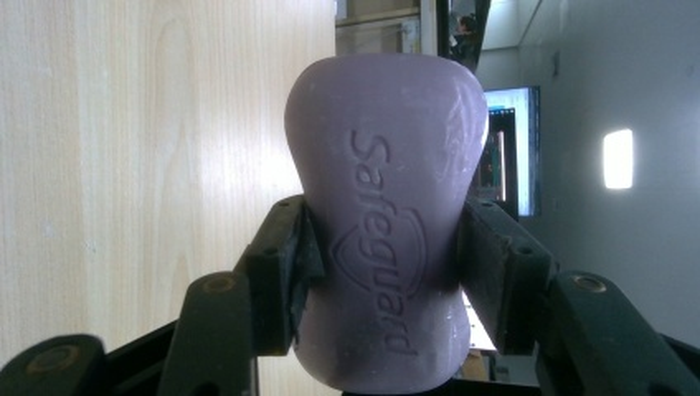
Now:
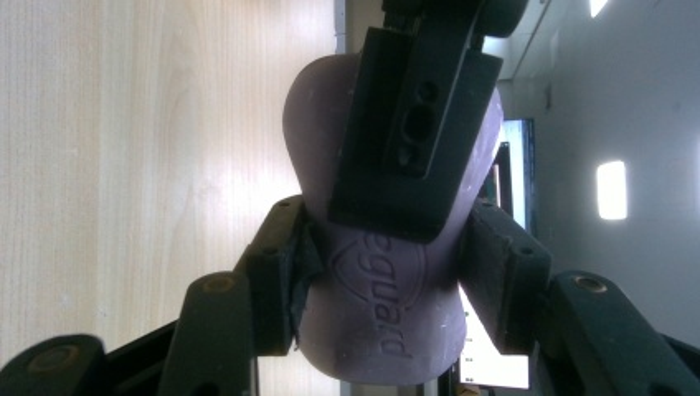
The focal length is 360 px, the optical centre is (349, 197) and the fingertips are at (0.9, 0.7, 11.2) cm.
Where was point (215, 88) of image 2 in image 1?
[205, 24]
